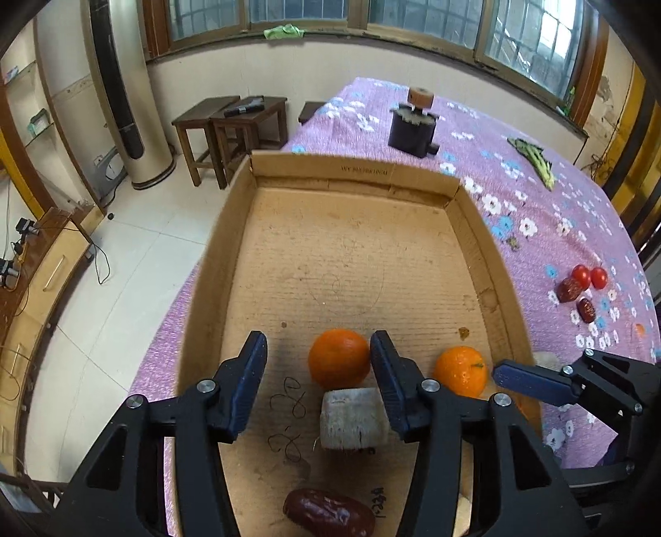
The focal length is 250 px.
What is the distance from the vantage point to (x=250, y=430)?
11.8 centimetres

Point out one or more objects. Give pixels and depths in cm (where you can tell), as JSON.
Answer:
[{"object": "pale block", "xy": [350, 417], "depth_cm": 10.0}, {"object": "orange", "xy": [338, 363], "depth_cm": 12.3}, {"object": "date", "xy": [330, 516]}, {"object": "green vegetable", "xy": [535, 160]}, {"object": "cork", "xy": [421, 98], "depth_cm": 24.3}, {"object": "cardboard tray", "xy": [474, 231], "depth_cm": 19.3}]

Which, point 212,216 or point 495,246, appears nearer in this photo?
point 495,246

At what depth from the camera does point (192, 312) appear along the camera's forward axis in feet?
0.391

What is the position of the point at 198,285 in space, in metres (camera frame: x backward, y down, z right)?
(-0.127, 0.008, -0.065)

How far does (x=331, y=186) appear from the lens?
0.225 metres

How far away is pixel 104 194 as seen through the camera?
52.23 inches

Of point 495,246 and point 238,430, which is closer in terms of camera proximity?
point 238,430

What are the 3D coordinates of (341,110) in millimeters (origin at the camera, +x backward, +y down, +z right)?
(-351, -259, 37)

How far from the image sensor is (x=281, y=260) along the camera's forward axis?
182mm

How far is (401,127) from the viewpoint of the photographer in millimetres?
271

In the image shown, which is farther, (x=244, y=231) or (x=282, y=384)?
(x=244, y=231)

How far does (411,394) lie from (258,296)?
118 millimetres

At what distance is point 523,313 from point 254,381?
0.176m

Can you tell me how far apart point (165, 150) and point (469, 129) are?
1.798 m

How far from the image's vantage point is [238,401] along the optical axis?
0.073m

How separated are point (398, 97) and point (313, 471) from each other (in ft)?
2.068

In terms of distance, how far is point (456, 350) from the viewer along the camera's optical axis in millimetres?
129
